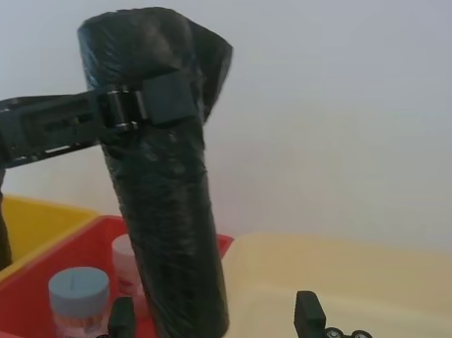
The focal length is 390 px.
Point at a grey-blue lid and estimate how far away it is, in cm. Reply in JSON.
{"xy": [77, 289], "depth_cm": 30.5}
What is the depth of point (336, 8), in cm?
36.7
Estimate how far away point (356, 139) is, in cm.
41.3
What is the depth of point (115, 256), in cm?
36.4
